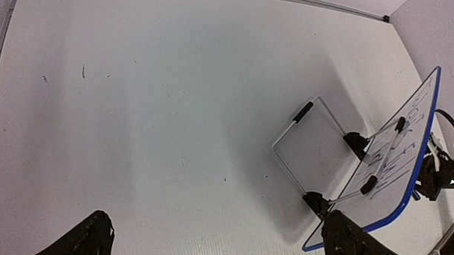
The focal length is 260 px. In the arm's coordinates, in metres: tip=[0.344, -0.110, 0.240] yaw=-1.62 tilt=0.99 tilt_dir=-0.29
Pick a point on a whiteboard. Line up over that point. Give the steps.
Whiteboard: at (372, 210)
Going straight down, the gripper lands at: (158, 224)
Offset right in the picture ≈ 0.179 m
Offset up in the picture ≈ 0.000 m
Picture right, in the arm's axes = (cos(yaw), sin(yaw)) = (cos(-1.62), sin(-1.62)) = (-0.049, -0.999)
Picture up, in the arm's axes = (-sin(yaw), cos(yaw)) = (0.999, -0.049)
Move = offset right * picture right + offset up * picture up = 0.179 * (-0.049, -0.999) + 0.000 * (0.999, -0.049) = (-0.009, -0.179) m
New position = tip + move = (0.344, -0.110) + (-0.009, -0.179) = (0.335, -0.289) m
Length of the move = sqrt((-0.009)^2 + (-0.179)^2) = 0.179 m
Lined up before moving (within 0.02 m)? 0.179 >= 0.02, so no
